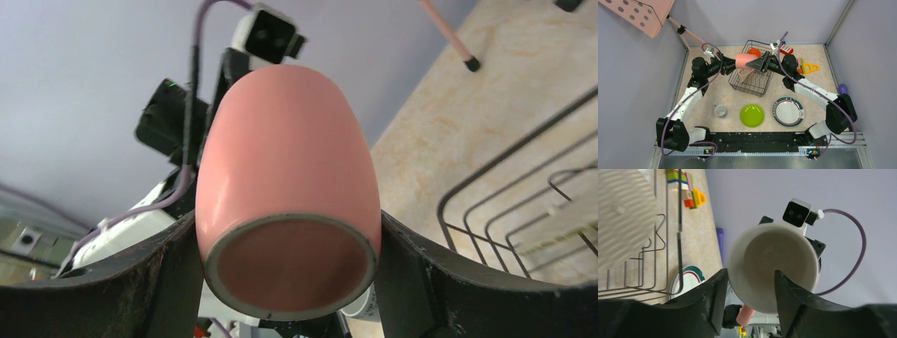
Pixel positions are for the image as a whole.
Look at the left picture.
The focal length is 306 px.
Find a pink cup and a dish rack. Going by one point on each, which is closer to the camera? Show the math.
Pink cup: at (282, 161), depth ≈ 9.7 cm
Dish rack: at (494, 204), depth ≈ 39.9 cm
Depths: 9.7 < 39.9
Closer to the camera: pink cup
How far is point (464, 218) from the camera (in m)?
0.395
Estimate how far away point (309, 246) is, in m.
0.100
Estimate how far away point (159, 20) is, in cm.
57.4
